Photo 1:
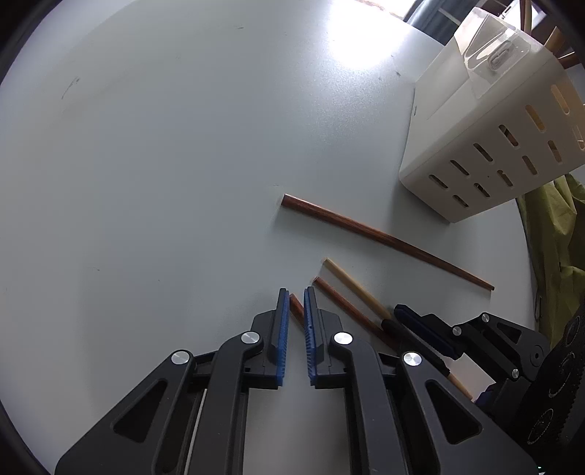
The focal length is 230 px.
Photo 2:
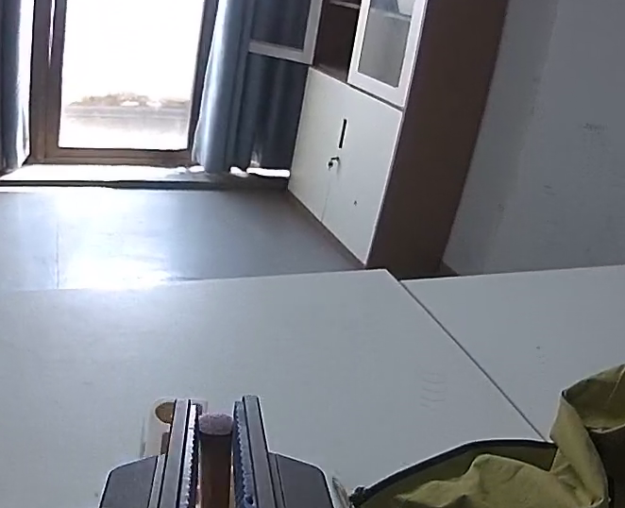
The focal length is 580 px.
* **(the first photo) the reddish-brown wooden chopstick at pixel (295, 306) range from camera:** 15.3 centimeters.
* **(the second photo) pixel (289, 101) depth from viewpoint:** 298.5 centimeters.
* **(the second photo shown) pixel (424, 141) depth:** 226.1 centimeters.
